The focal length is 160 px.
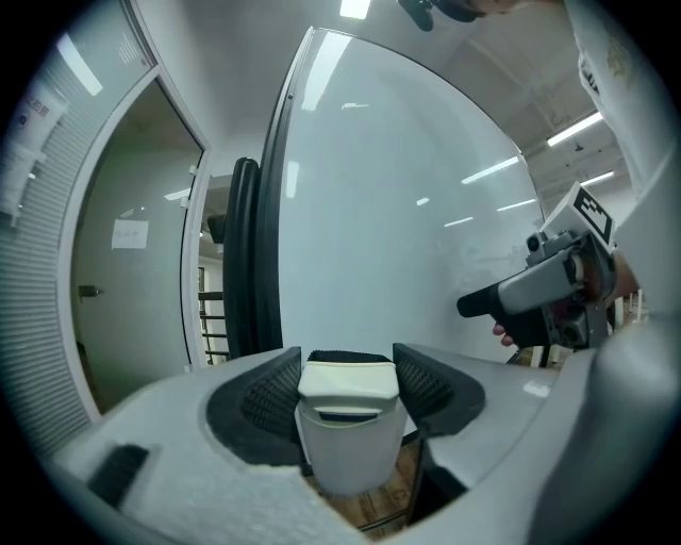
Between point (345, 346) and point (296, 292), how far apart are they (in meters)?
0.06

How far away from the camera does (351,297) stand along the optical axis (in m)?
0.14

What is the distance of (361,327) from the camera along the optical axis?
140 mm

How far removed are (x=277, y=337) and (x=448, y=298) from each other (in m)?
0.19

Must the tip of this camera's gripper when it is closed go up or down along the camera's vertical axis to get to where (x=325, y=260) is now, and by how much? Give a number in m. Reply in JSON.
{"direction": "up", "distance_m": 0.063}

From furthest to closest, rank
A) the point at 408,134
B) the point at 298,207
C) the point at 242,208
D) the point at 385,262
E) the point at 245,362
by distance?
the point at 408,134, the point at 385,262, the point at 298,207, the point at 242,208, the point at 245,362

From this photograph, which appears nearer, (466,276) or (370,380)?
(370,380)

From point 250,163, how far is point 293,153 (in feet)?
0.14

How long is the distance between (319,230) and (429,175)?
0.17 m

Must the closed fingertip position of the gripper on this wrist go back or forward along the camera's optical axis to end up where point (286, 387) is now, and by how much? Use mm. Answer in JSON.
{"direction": "back", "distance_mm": 39}

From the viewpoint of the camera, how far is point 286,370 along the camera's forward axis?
72mm

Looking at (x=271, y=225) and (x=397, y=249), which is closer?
(x=271, y=225)

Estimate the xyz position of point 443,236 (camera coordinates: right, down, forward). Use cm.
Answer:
(12.5, -4.4, 18.2)

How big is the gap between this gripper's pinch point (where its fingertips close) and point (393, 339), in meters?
0.06

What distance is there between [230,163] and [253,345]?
1.93 metres

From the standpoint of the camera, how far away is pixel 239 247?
10.4 centimetres

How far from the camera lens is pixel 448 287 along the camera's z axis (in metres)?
0.18

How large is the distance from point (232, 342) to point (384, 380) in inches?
4.15

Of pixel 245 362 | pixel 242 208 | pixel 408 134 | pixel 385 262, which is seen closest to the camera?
pixel 245 362

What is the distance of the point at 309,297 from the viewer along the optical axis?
129 mm

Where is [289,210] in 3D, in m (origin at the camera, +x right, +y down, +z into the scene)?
(-0.046, -0.052, 0.128)

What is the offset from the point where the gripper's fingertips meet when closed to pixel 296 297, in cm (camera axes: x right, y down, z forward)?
(-4.6, -3.2, 1.5)

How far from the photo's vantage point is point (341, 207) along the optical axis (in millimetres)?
142

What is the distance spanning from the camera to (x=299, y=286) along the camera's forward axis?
12.7cm

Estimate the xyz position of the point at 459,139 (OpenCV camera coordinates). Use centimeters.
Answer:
(23.4, -26.7, 22.8)

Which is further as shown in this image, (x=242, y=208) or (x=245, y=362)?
(x=242, y=208)

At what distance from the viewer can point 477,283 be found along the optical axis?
201mm
